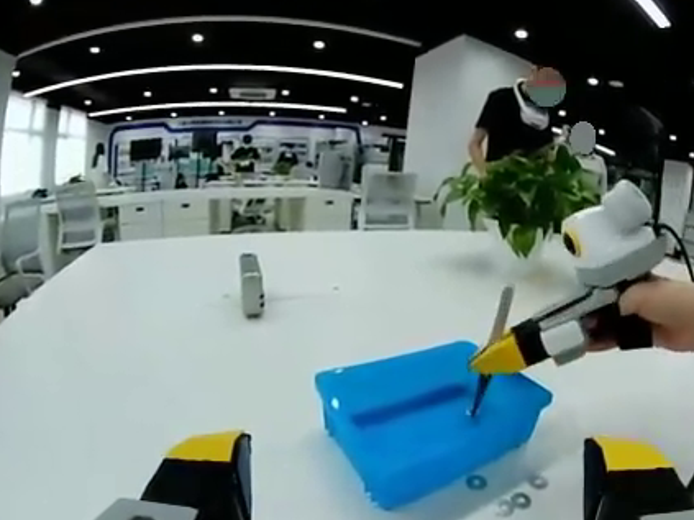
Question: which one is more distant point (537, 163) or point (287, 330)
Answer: point (537, 163)

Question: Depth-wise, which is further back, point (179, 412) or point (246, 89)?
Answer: point (246, 89)

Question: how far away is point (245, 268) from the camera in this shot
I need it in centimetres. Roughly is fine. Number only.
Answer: 51

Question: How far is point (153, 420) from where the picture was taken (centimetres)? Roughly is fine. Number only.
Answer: 27

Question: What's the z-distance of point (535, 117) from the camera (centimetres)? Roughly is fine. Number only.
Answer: 137

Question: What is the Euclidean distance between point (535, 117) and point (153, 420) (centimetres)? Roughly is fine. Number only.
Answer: 174

